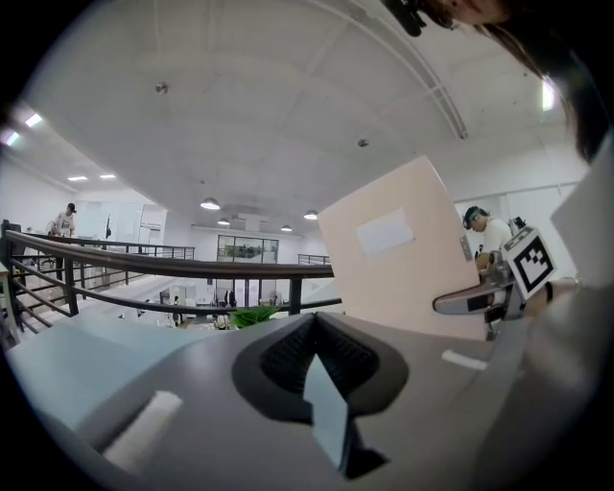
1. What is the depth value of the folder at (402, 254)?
Approx. 8.6in
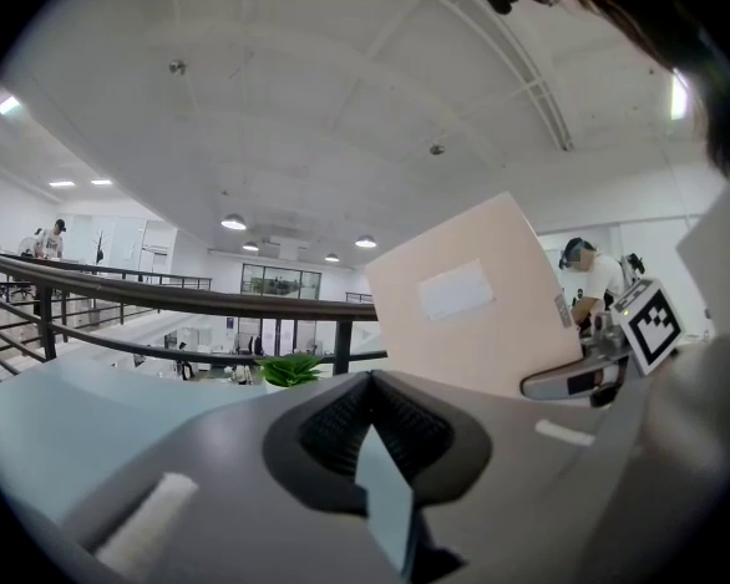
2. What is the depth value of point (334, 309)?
Approx. 27.3in
